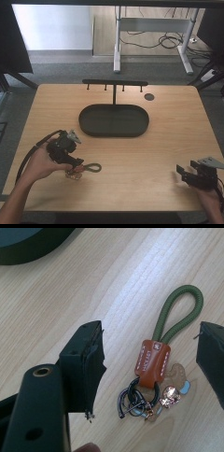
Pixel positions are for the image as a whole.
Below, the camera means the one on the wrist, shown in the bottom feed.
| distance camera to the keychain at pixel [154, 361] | 171mm |
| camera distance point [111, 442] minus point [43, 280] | -31mm |
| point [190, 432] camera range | 172mm |
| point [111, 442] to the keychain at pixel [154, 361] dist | 82mm |
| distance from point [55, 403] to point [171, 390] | 133mm |
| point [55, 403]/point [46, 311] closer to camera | Point [55, 403] |
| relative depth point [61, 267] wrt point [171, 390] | 39mm |
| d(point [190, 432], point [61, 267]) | 200mm |
